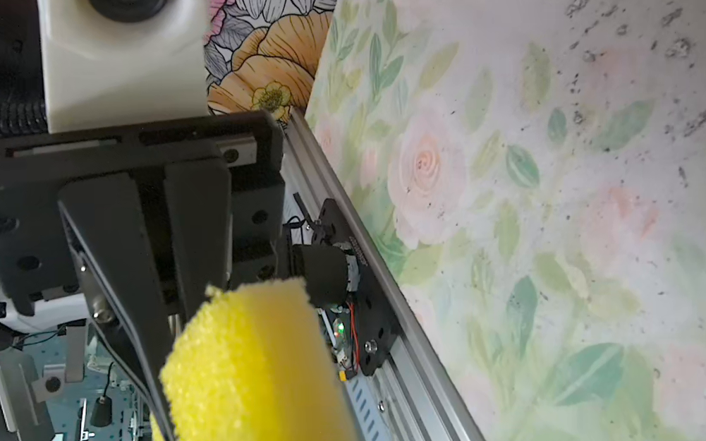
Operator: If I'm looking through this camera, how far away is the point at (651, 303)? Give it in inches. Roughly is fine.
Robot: It's 10 in away.
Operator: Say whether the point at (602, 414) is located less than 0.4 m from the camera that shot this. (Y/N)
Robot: Y
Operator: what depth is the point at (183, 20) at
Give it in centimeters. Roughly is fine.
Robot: Roughly 11 cm.
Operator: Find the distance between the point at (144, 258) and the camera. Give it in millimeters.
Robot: It's about 123 mm away.
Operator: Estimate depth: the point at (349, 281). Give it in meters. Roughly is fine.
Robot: About 0.48 m.
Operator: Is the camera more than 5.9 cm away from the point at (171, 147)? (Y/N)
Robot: Y
